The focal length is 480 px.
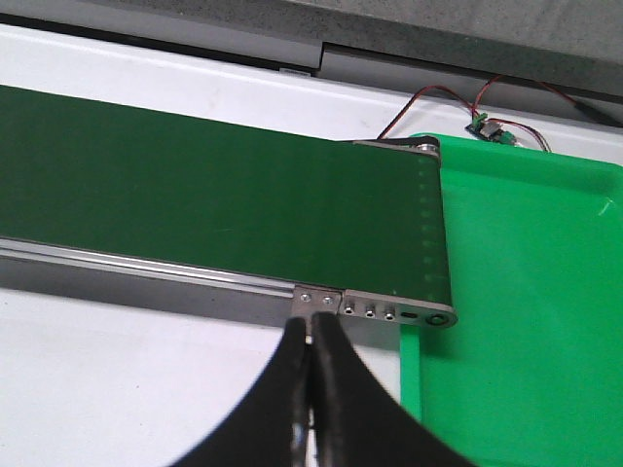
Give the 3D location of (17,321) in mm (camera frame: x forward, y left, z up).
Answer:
(351, 211, -72)

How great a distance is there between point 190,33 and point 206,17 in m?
0.045

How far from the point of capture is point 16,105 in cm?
39.1

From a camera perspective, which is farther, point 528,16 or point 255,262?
point 528,16

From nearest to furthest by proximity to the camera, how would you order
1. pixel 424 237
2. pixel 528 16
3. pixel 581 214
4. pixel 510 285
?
pixel 424 237, pixel 510 285, pixel 581 214, pixel 528 16

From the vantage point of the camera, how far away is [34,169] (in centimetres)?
35.3

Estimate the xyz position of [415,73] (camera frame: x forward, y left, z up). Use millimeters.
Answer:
(567, -126, 175)

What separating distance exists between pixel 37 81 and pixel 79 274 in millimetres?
270

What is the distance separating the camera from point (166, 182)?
36.2cm

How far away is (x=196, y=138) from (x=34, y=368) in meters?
0.204

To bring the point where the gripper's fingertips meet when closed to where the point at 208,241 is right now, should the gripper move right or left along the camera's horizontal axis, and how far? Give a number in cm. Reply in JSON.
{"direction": "left", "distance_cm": 7.2}

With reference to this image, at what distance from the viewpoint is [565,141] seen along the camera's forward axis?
0.561m

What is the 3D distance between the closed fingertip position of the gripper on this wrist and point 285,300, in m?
0.220

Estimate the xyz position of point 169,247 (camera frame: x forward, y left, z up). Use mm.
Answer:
(328, 94, -17)

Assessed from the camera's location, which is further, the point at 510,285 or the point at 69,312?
the point at 510,285

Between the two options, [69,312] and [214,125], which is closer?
[69,312]

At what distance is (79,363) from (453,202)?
0.354 metres

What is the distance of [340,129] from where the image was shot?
52.8 cm

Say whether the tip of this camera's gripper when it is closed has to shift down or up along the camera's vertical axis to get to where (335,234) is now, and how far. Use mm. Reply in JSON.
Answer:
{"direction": "up", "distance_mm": 23}

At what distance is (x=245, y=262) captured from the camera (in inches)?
12.93

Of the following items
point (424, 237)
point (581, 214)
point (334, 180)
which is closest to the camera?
point (424, 237)

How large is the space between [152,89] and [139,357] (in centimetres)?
30.7

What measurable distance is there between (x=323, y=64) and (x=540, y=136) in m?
0.258

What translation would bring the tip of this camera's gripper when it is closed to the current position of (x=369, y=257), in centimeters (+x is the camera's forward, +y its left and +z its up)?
(22.7, -4.1, 0.7)

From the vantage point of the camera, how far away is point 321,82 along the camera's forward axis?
0.577 metres

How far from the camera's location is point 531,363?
0.376m

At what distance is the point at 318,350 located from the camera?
0.305 ft
